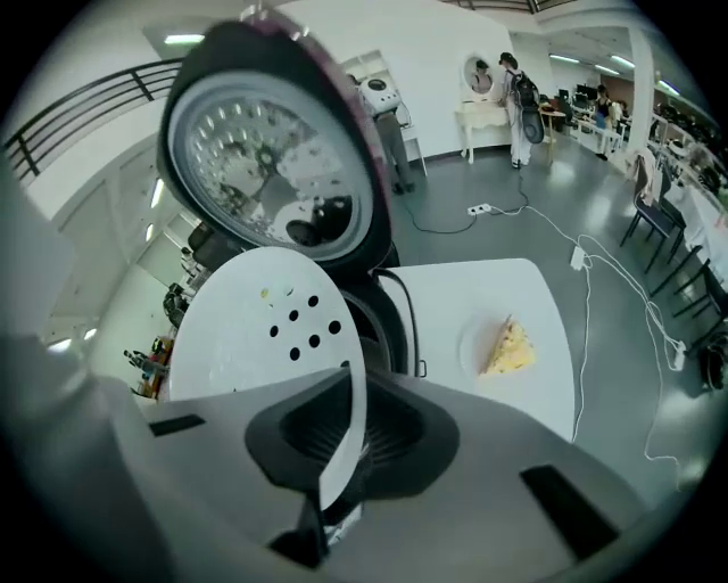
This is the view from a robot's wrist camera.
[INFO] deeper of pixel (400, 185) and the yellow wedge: pixel (400, 185)
